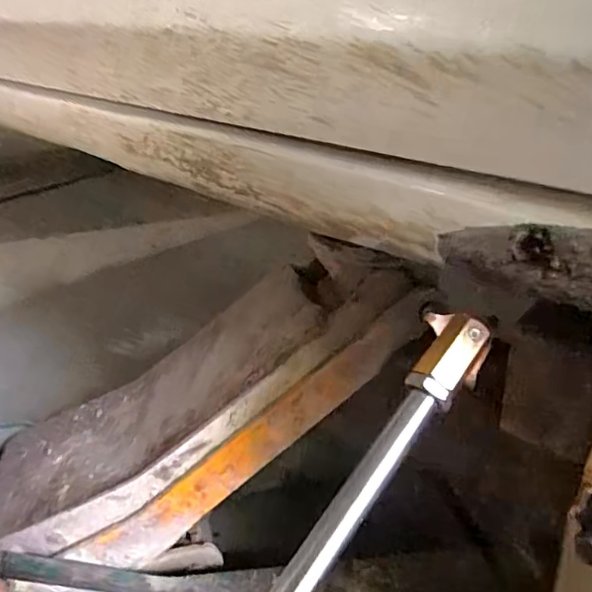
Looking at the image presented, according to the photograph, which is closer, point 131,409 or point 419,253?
point 419,253

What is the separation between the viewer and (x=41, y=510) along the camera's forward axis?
0.40m

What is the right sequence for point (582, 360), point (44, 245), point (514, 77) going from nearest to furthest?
point (514, 77)
point (582, 360)
point (44, 245)

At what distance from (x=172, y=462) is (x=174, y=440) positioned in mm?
18

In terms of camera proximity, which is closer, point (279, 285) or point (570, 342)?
point (570, 342)

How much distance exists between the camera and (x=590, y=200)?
0.23 metres

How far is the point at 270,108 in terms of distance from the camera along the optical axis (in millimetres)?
335

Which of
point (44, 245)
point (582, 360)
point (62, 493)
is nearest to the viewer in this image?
point (582, 360)

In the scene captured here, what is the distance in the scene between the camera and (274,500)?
1.906 feet

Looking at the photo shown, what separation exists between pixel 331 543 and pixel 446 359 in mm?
102

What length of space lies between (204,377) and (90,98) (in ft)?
0.93

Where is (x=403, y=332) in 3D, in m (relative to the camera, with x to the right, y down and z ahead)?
(0.084, 0.028, 0.419)

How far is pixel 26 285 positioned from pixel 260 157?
855 mm

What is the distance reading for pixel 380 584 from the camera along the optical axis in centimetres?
45.3

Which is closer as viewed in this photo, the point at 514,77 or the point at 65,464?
the point at 514,77

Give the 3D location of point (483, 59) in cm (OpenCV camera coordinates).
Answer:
(8.1, -10.3, 23.1)

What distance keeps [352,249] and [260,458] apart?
180 millimetres

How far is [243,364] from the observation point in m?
0.41

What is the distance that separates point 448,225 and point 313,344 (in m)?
0.16

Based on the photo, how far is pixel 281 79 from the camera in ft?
1.03

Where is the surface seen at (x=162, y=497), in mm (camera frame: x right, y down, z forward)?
(-103, 156, 416)

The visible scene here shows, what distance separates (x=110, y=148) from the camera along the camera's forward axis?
49.3 cm

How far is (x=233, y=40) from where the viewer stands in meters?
0.32
